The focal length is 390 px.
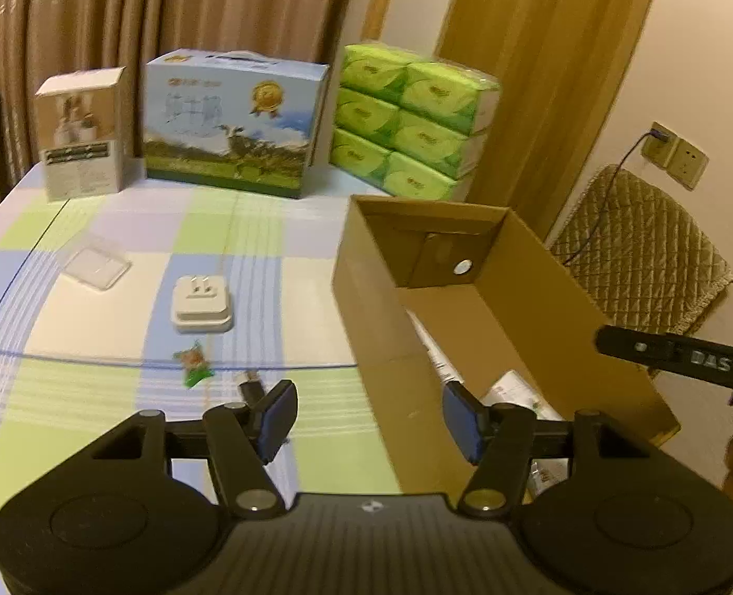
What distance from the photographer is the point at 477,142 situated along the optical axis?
0.58 metres

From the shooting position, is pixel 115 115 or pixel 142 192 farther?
pixel 142 192

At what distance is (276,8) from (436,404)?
4.579 feet

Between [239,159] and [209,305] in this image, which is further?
[239,159]

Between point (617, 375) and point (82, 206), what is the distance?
0.71 metres

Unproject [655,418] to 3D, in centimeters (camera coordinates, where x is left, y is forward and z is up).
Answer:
(-25.4, 26.3, -10.8)

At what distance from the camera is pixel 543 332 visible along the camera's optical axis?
409 mm

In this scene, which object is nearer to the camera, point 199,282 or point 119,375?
point 119,375

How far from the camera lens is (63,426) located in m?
0.25

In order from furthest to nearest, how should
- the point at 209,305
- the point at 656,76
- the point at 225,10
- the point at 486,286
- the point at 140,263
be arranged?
the point at 225,10
the point at 656,76
the point at 486,286
the point at 140,263
the point at 209,305

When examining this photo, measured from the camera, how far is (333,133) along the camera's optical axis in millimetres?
695

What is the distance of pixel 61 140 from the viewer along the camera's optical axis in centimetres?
39.6

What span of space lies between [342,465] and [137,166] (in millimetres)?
587

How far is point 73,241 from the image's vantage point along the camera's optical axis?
406 mm

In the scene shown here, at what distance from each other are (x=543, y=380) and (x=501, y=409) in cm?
35.8

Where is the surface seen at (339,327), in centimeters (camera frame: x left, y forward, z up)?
(2.9, 42.3, -3.2)

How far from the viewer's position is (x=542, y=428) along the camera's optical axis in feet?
0.30

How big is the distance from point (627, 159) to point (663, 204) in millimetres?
176

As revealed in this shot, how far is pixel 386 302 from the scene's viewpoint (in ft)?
0.99

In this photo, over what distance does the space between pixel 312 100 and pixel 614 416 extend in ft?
1.73

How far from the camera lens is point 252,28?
1.06 metres

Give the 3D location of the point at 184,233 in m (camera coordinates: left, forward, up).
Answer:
(0.241, 0.474, 0.085)

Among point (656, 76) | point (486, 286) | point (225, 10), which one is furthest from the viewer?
point (225, 10)
